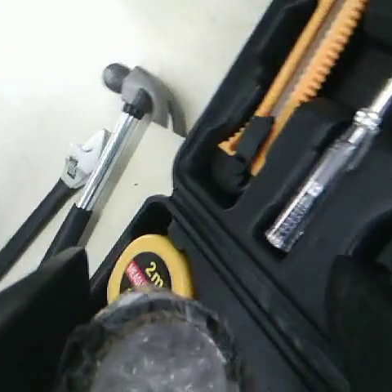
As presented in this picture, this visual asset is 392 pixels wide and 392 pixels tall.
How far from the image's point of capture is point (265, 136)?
0.658 ft

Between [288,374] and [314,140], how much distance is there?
9.8 cm

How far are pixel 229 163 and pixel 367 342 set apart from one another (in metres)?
0.13

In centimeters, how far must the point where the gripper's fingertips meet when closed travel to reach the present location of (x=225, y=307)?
7.1

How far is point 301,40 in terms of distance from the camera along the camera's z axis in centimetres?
20.1

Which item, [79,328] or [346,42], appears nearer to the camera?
[79,328]

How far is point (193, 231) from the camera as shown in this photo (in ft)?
0.68

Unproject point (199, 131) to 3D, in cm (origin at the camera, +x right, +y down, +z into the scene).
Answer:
(0.2, -3.7, 22.8)

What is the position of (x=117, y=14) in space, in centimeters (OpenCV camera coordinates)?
(-7.4, -17.1, 37.5)

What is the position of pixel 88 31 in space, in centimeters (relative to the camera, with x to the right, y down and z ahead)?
(-10.8, -16.6, 40.3)

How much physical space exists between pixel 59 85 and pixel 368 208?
347mm

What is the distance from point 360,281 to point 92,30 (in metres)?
0.38

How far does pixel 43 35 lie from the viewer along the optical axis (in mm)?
477

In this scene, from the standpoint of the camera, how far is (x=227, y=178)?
21.2 centimetres

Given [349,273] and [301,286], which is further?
[301,286]

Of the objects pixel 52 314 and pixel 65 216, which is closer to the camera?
pixel 52 314

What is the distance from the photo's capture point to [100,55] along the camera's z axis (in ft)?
1.22

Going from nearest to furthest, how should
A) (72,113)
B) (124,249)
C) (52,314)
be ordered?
(52,314), (124,249), (72,113)

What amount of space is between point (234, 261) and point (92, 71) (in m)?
0.26

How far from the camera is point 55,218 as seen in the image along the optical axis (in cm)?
34.4

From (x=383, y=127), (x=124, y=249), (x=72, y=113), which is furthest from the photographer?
(x=72, y=113)

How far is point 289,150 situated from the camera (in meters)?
0.18

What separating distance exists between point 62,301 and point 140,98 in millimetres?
217

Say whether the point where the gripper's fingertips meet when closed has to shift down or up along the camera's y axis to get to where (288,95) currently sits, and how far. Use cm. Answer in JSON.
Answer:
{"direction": "up", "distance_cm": 7.9}

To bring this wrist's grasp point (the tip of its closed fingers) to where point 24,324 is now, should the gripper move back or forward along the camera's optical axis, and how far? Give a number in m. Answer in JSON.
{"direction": "back", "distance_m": 0.039}

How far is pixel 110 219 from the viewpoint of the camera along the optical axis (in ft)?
0.95

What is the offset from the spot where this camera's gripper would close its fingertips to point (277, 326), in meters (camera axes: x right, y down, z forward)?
(0.031, 0.025, 0.048)
